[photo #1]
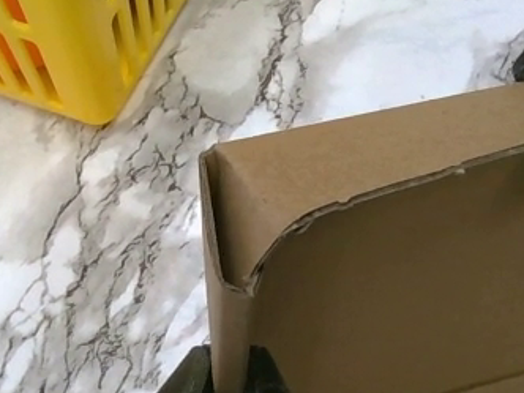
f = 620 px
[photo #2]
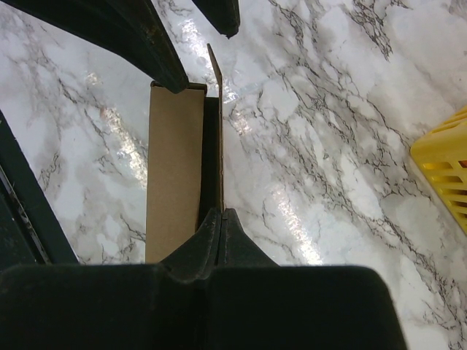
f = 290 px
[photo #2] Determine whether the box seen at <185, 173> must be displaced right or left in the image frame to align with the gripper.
Right.
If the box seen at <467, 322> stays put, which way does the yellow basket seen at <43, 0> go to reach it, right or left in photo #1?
Right.
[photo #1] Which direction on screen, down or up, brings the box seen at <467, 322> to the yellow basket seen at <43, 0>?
Up.
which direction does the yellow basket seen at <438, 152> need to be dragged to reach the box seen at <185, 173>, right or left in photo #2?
Left.
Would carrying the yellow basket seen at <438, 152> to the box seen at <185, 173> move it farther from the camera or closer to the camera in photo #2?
Closer.
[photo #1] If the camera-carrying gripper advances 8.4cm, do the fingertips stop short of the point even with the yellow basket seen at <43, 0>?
Yes.
